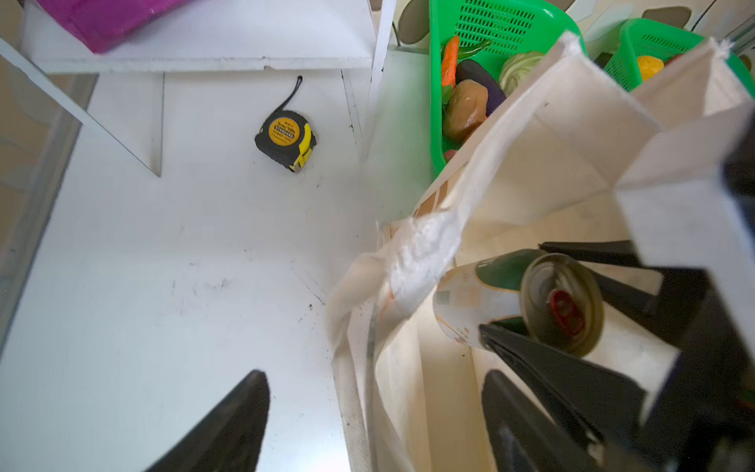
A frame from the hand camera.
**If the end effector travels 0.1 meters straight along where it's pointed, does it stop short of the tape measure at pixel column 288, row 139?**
Yes.

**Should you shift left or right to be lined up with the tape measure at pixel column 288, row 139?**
Left.

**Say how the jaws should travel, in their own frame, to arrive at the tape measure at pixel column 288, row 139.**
Left: 0.117 meters; up: 0.037 meters; forward: 0.319 meters.

